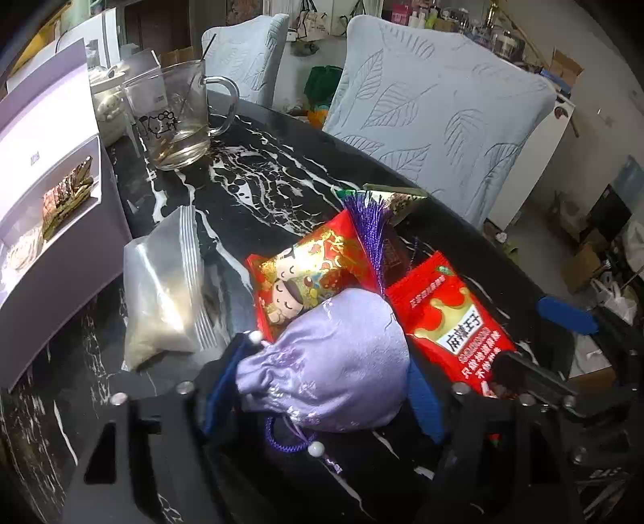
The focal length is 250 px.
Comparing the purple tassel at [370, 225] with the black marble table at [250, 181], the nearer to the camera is the purple tassel.
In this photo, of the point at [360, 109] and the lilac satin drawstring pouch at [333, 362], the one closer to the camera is the lilac satin drawstring pouch at [333, 362].
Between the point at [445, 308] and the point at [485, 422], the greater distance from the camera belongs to the point at [445, 308].
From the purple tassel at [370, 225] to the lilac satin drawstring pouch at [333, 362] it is 79 millimeters.
